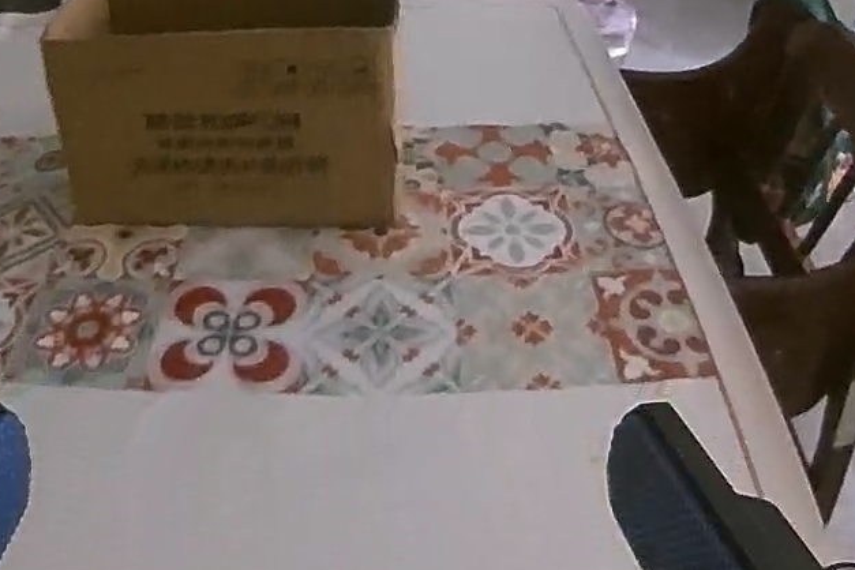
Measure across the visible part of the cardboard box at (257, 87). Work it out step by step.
True size ≈ 22.5 cm
Edge pixels: (49, 86), (394, 89)
Apparent size = √((394 - 49)² + (89 - 86)²) = 345 px
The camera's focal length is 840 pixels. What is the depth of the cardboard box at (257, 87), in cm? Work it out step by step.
Depth = focal length × true size / apparent size = 840 × 22.5 / 345 = 54.8 cm
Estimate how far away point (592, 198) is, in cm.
59.3
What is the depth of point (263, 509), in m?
0.393
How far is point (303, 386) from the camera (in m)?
0.462
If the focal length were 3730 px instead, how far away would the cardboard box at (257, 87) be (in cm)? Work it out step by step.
Depth = focal length × true size / apparent size = 3730 × 22.5 / 345 = 243.3 cm
